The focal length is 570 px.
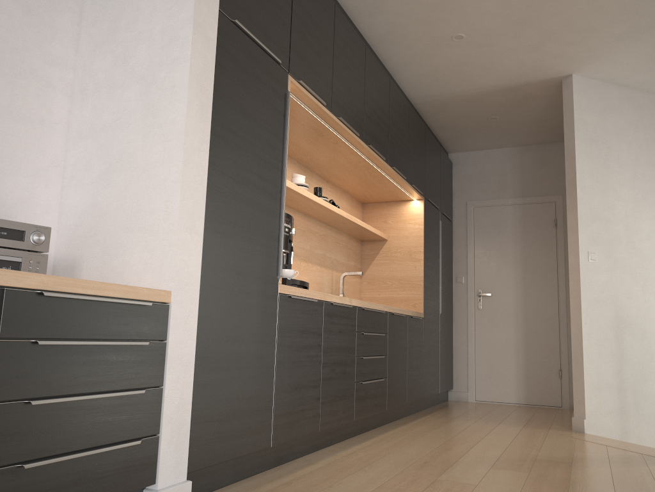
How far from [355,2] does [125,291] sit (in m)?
2.60

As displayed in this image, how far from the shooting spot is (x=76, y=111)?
2.31m

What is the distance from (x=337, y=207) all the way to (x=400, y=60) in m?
1.23

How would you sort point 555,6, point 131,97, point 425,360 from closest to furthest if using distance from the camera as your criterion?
point 131,97, point 555,6, point 425,360

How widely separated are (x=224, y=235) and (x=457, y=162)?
4.57 m

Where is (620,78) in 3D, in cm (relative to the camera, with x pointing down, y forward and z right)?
(-132, 448, 232)

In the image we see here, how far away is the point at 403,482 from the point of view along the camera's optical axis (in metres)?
2.46

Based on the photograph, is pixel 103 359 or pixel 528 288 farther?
pixel 528 288

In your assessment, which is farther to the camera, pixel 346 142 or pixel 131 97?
pixel 346 142

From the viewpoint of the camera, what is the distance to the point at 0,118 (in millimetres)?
2051

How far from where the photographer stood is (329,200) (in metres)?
4.69

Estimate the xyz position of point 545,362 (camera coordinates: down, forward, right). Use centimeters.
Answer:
(116, 565, 218)

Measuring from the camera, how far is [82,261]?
85.4 inches

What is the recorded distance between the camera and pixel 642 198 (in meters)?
4.52

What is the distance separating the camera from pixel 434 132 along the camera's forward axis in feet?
18.9

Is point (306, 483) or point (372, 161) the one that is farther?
point (372, 161)

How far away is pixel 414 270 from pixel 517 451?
2.09 metres

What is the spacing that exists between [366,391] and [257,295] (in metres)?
1.49

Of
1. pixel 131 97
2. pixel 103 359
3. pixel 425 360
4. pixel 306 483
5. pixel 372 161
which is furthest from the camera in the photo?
pixel 425 360

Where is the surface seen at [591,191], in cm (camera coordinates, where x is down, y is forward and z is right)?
(-42, 433, 202)

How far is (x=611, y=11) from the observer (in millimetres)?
3587

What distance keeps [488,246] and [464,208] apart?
506 millimetres

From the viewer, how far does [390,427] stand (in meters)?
3.98
